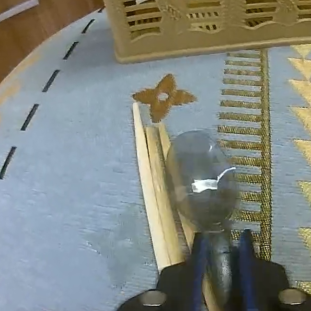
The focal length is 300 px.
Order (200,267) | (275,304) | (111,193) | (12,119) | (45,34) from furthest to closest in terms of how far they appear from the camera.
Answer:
(45,34) → (12,119) → (111,193) → (200,267) → (275,304)

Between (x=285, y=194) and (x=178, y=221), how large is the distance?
57mm

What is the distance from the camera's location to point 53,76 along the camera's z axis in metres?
0.240

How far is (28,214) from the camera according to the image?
0.545 ft

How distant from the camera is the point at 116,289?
0.131 m

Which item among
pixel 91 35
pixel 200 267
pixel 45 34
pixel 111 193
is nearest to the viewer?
pixel 200 267

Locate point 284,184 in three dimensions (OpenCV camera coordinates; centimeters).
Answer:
(6.7, 1.5, 14.3)

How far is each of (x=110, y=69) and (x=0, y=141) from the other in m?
0.105

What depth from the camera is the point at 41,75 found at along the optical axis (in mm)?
247

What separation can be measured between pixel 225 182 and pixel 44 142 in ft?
0.419

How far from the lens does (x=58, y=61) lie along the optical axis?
253 mm

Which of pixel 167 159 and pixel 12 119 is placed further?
pixel 12 119

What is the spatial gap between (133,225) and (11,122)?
142 mm

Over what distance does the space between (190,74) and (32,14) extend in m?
0.307

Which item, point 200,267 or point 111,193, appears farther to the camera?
point 111,193

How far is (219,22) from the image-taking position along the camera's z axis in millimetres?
198

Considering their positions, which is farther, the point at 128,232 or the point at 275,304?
the point at 128,232

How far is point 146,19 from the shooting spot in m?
0.200

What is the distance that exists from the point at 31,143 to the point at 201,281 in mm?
161

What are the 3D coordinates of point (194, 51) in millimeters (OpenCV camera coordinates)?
(27, -81, 216)

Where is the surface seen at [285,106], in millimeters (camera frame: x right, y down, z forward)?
(82, -32, 173)

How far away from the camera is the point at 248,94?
184mm

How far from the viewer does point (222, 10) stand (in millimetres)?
190
